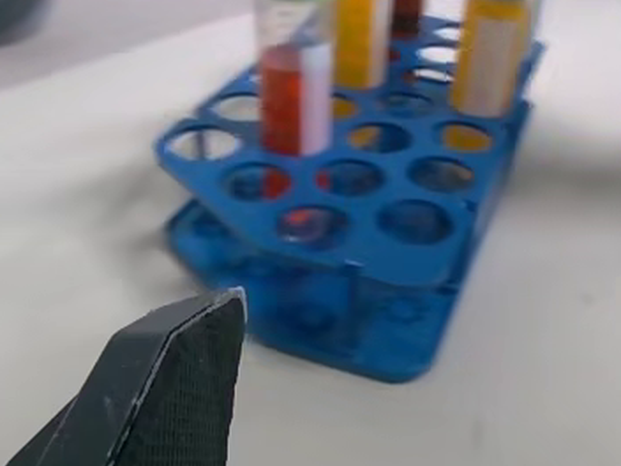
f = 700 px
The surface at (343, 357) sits 24.5cm from the camera.
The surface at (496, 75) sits 31.2cm from the camera.
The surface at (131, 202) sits 33.4cm from the camera.
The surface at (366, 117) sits 31.1cm from the camera.
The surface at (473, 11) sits 30.5cm from the camera.
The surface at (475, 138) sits 31.3cm from the camera.
